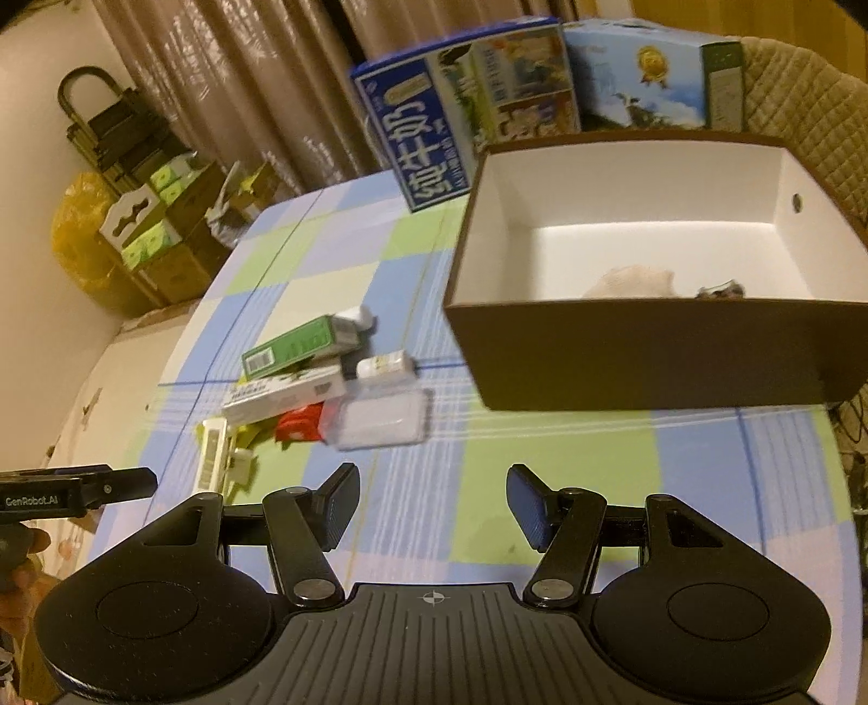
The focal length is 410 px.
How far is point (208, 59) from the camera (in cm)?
113.1
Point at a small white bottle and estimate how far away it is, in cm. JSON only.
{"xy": [390, 368], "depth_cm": 37.0}
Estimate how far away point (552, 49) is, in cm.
38.3
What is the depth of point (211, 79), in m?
1.220
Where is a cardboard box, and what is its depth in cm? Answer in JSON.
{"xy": [712, 209], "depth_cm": 35.3}
